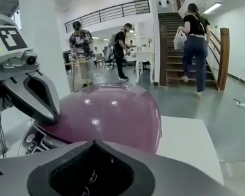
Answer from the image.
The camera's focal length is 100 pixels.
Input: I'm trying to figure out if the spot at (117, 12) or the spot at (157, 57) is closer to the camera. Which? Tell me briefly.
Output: The spot at (157, 57) is in front.
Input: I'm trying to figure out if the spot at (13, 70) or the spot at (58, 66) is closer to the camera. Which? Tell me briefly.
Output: The spot at (13, 70) is in front.
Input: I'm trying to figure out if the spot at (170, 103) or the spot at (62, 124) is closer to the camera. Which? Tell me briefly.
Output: The spot at (62, 124) is in front.
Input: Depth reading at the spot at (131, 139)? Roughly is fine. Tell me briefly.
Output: I'd say 15 cm.
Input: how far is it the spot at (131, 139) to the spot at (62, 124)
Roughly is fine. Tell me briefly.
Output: It's about 11 cm.
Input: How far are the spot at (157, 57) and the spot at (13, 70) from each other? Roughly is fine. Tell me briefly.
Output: Around 247 cm.
